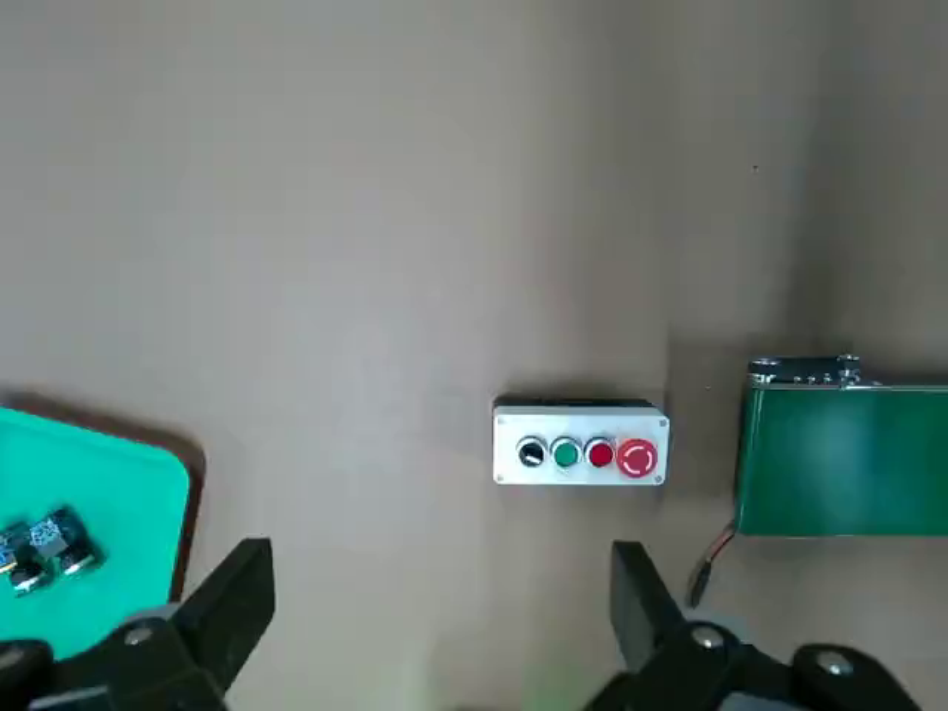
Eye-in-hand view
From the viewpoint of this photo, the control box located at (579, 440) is 55.8 centimetres away.
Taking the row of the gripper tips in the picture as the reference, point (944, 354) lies above it.
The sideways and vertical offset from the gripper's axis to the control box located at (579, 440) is 10.2 centimetres to the right and 7.5 centimetres down.
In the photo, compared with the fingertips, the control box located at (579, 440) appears higher.
